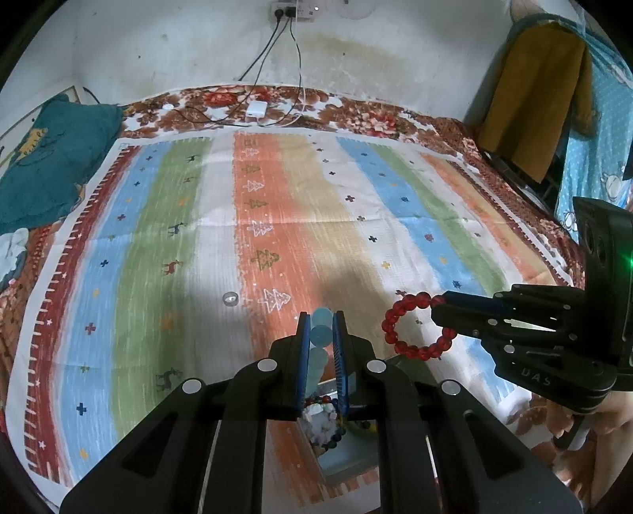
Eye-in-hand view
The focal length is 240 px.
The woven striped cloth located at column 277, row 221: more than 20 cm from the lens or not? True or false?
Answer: True
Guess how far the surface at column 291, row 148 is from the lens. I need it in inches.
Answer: 23.8
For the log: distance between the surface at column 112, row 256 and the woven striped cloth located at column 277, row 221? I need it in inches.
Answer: 11.5
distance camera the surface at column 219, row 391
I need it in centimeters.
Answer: 6.5
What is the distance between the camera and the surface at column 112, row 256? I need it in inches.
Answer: 11.2
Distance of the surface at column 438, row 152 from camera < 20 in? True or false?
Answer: False
